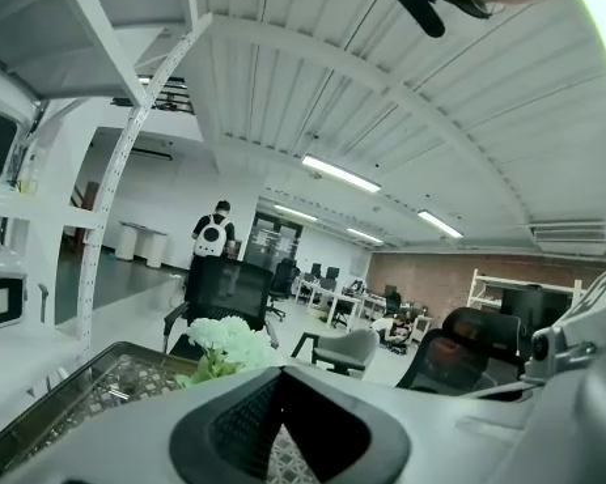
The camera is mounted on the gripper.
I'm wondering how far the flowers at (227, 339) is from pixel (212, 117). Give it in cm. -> 300.7 cm
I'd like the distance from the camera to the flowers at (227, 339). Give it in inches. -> 8.7 in
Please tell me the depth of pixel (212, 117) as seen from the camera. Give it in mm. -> 2331 mm
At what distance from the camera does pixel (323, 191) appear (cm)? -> 426.0 cm
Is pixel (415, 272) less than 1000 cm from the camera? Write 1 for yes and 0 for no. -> 1
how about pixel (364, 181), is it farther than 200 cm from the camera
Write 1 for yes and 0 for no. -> 1
